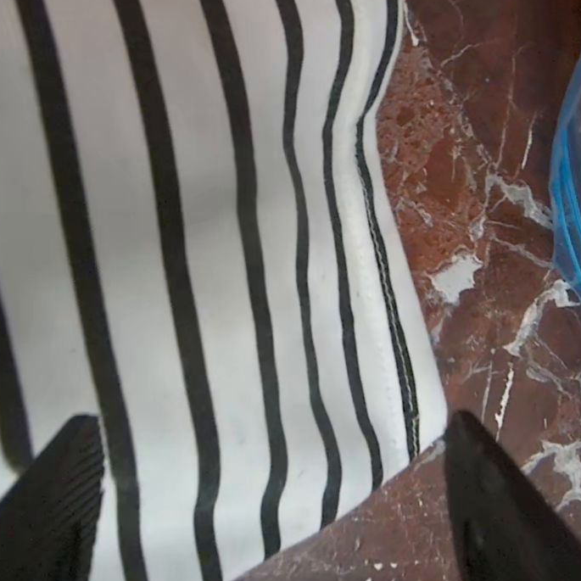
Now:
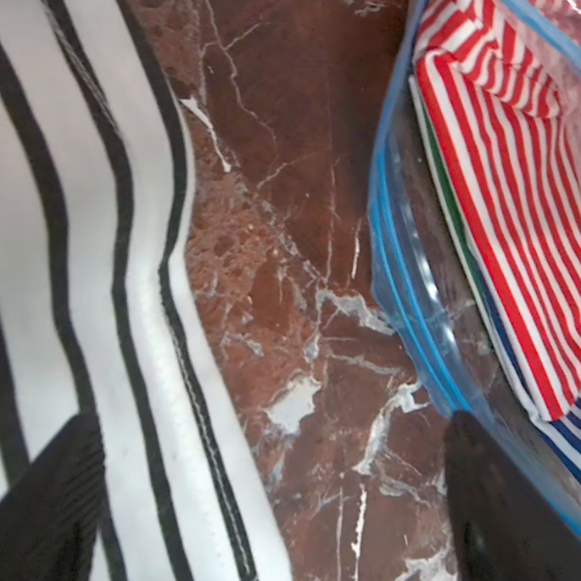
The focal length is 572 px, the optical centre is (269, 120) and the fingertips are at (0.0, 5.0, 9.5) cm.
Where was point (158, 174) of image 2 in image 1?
[374, 25]
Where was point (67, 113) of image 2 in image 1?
out of view
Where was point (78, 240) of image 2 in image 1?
[307, 74]
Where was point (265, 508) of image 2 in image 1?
[429, 359]
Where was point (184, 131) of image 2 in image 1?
out of view
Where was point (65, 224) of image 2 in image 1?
[300, 55]
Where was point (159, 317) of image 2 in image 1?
[353, 167]
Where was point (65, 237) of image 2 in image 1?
[298, 69]
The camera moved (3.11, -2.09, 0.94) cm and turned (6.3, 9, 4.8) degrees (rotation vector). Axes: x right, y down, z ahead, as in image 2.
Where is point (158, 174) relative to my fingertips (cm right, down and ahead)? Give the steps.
Match in image 1: (374, 25)
Lens distortion: small
Corrected for the turn = (374, 25) rotated by (-6.3, -9, -4.8) degrees = (277, 85)
Disparity in x = 277 - 158 = 119 px
Pixels from centre = 277 - 269 = 8 px
Depth = (focal length * move right - pixels from centre * move ahead) / disparity = (572 * 3.11 - 8 * 0.94) / 119 = (1778.92 - 7.52) / 119 = 1771.4 / 119 = 14.9 cm
Right of the camera = (x - centre x) * depth / focal length = (158 - 269) * 14.9 / 572 = -2.9 cm
Down from the camera = (y - centre y) * depth / focal length = (174 - 120) * 14.9 / 572 = 1.4 cm
From the fingertips = (right, down, depth) - fingertips = (-2.9, 1.4, 14.9) - (0.0, 5.0, 9.5) = (-2.9, -3.6, 5.4) cm
Is that point where the fingertips would close? no
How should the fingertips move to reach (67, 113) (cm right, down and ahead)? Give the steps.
Match in image 1: out of view, so can't triangulate
Depth by eye ~ 14.1 cm
Right of the camera = (x - centre x) * depth / focal length = (67 - 269) * 14.1 / 572 = -5.0 cm
Down from the camera = (y - centre y) * depth / focal length = (113 - 120) * 14.1 / 572 = -0.2 cm
From the fingertips = (right, down, depth) - fingertips = (-5.0, -0.2, 14.1) - (0.0, 5.0, 9.5) = (-5.0, -5.2, 4.6) cm
Is that point where the fingertips would close? no
